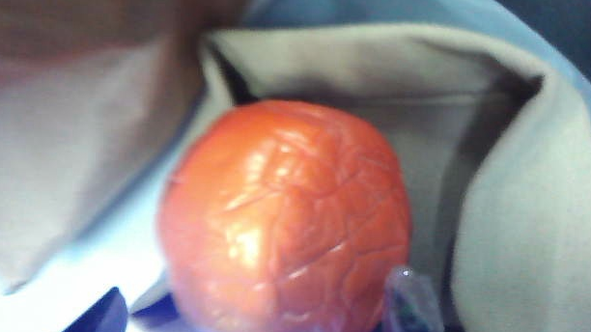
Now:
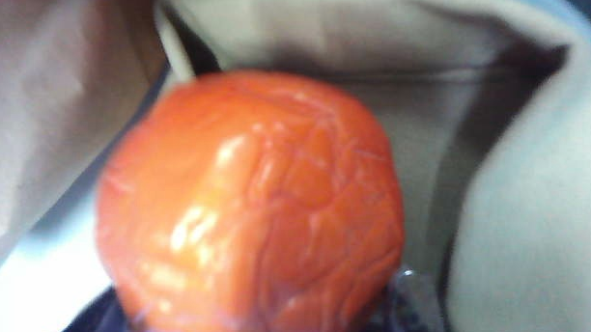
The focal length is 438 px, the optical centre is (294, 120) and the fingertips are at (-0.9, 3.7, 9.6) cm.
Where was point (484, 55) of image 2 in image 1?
[479, 83]
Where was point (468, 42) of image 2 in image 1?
[466, 73]
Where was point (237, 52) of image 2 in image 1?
[268, 80]
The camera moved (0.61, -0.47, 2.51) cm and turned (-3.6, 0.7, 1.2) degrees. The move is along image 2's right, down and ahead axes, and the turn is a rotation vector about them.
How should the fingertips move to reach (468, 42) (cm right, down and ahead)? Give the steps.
In image 1: (466, 73)
Lens distortion: small
Without the rotation = (466, 73) rotated by (3.6, -0.7, -1.2) degrees = (460, 42)
Shift in x = 460 − 468 = -8 px, too small to triangulate
Estimated depth ≈ 12.0 cm
Right of the camera = (x − centre x) × depth / focal length = (468 − 294) × 12.0 / 438 = 4.8 cm
Down from the camera = (y − centre y) × depth / focal length = (42 − 120) × 12.0 / 438 = -2.1 cm
Offset = (right, down, depth) − fingertips = (4.8, -2.1, 12.0) − (-0.9, 3.7, 9.6) = (5.7, -5.8, 2.4) cm
Would closing now pinch that exact spot? no
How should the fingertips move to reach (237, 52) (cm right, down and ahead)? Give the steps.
In image 1: (268, 80)
Lens distortion: small
Without the rotation = (268, 80) rotated by (3.6, -0.7, -1.2) degrees = (261, 53)
Shift in x = 261 − 237 = 24 px
Pixels from centre = 261 − 294 = -33 px
Depth = (focal length × move right − pixels from centre × move ahead) / shift = (438 × 0.61 − (-33) × 2.51) / 24 = (267.18 − (-82.83)) / 24 = 350.01 / 24 = 14.6 cm
Right of the camera = (x − centre x) × depth / focal length = (237 − 294) × 14.6 / 438 = -1.9 cm
Down from the camera = (y − centre y) × depth / focal length = (52 − 120) × 14.6 / 438 = -2.3 cm
Offset = (right, down, depth) − fingertips = (-1.9, -2.3, 14.6) − (-0.9, 3.7, 9.6) = (-1.0, -6.0, 5.0) cm
Would closing now pinch that exact spot? no
